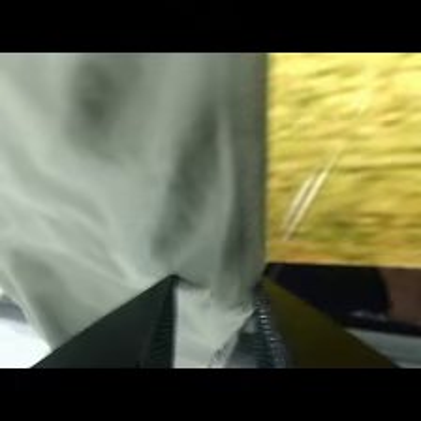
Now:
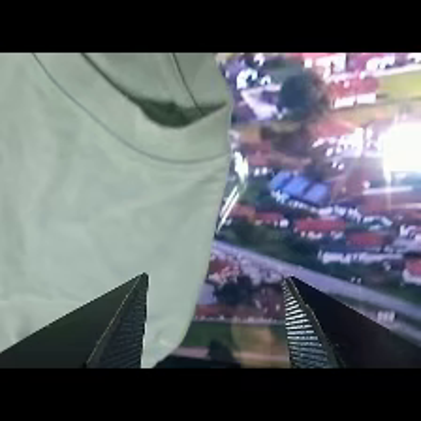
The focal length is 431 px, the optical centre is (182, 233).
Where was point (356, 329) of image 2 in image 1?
on the gripper
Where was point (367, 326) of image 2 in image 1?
on the gripper
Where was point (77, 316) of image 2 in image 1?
on the gripper
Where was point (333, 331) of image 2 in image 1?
on the gripper
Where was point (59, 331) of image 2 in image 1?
on the gripper
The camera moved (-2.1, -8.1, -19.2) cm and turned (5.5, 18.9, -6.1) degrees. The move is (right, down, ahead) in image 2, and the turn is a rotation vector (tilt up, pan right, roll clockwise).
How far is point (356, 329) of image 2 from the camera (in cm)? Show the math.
In image 1: it moves with the camera, so can't triangulate
Depth: about 12.5 cm
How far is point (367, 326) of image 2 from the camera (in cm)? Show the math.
In image 1: it moves with the camera, so can't triangulate
Depth: about 12.7 cm
